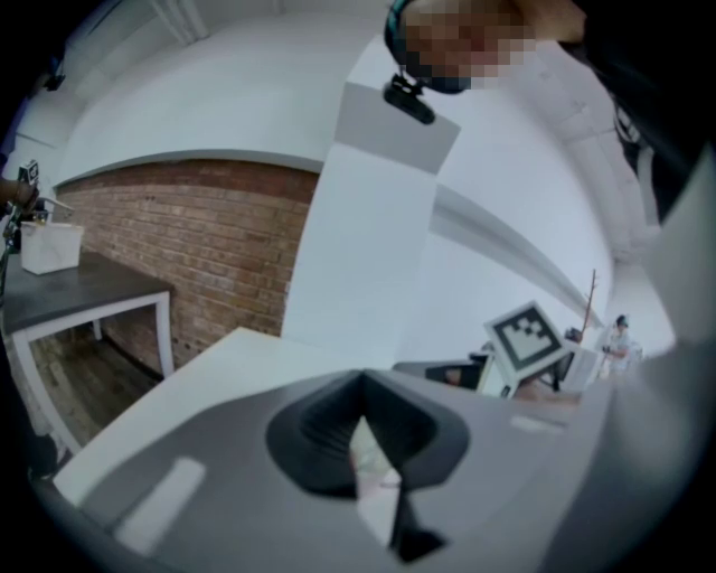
camera range to the surface at [430, 231]: 75.1 cm.
sensor-to-surface at [304, 365] distance: 44.4 cm.
the surface at [209, 321] depth value: 66.6 cm.
viewer distance to the surface at [491, 315]: 86.1 cm.
Euclidean distance the surface at [430, 231] to the surface at [367, 304]: 49.0 cm.
the surface at [408, 223] depth value: 54.9 cm.
the surface at [367, 304] depth: 55.8 cm.
viewer distance to the surface at [422, 353]: 81.4 cm.
